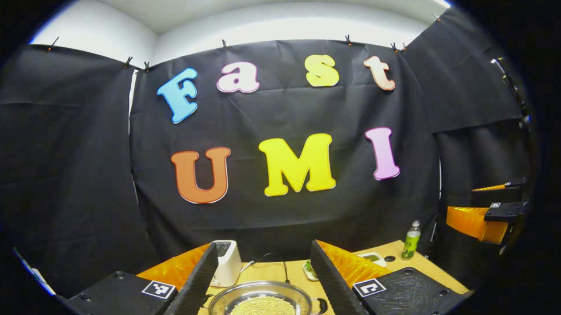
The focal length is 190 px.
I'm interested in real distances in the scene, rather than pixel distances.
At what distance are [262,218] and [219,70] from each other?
93.3 cm

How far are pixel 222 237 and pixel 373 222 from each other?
0.766m

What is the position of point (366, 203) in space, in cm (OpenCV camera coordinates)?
(42.6, 24.9, 81.1)

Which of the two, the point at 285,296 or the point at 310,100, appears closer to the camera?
the point at 285,296

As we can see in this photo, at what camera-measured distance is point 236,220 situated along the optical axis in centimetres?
80.7

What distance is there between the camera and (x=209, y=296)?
0.428m

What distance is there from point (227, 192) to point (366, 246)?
2.606 feet

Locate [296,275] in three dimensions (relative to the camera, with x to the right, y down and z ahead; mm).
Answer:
(75, 535, 593)

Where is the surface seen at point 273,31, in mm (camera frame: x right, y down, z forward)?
(-30, -986, 979)

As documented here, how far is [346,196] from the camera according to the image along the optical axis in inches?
32.38

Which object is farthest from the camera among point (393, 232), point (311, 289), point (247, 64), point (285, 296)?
point (247, 64)

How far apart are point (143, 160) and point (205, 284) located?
1.004 meters

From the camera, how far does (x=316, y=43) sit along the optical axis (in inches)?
36.54

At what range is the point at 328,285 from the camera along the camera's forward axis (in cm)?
8.6

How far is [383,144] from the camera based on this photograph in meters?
0.834

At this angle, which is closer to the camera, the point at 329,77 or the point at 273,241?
the point at 273,241

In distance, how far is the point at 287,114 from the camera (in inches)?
35.09

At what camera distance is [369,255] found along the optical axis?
0.635 meters

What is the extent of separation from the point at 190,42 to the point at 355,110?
49.10 inches

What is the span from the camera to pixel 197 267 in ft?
0.300

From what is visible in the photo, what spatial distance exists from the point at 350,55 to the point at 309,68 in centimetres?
31.2

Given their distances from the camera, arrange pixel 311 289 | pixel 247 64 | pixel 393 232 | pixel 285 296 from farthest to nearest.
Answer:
pixel 247 64 > pixel 393 232 > pixel 311 289 > pixel 285 296

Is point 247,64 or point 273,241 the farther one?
point 247,64
